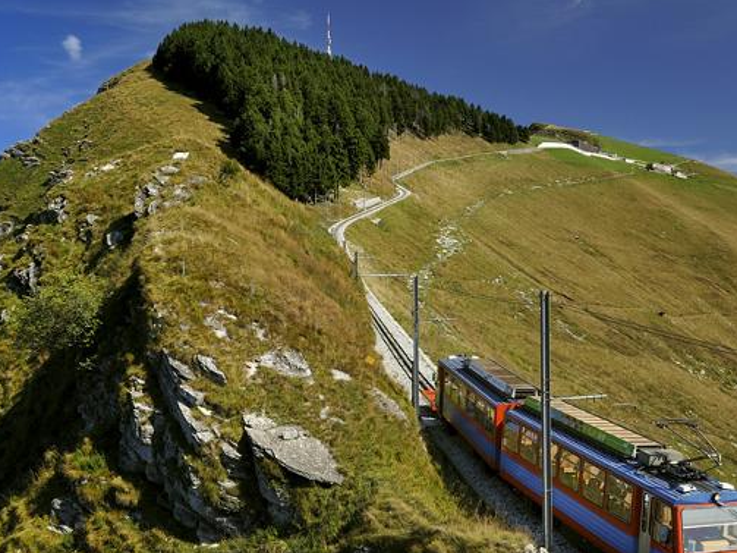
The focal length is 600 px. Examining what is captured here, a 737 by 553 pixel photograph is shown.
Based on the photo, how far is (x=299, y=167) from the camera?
224 ft

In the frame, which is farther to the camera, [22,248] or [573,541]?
[22,248]

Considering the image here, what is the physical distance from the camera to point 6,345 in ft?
102

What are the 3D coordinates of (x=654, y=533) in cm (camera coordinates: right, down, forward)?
(771, 698, 1723)

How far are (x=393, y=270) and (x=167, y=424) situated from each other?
3969 centimetres

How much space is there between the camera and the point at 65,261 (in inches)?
1408

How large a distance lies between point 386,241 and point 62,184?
108ft

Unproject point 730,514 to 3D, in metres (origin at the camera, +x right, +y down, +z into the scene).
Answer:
(9.60, 6.34, 17.08)

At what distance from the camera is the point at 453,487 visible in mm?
24768

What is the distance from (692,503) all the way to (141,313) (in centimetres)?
1944

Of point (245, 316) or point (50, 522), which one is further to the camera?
point (245, 316)

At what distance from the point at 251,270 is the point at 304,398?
7.29 metres

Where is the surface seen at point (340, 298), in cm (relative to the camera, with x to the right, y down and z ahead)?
(-164, 123, 3373)

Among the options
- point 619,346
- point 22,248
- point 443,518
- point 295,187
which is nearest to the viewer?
point 443,518

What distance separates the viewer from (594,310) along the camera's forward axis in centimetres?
6502

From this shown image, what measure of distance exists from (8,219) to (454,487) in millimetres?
46910

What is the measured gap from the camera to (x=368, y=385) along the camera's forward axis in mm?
23900

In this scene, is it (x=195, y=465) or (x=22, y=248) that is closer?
(x=195, y=465)

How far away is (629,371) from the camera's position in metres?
50.8

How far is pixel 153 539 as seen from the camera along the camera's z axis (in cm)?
1938

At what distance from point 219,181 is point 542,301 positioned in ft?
94.0

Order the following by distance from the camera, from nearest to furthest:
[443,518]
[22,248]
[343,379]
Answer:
[443,518] < [343,379] < [22,248]

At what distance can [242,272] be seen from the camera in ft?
85.0
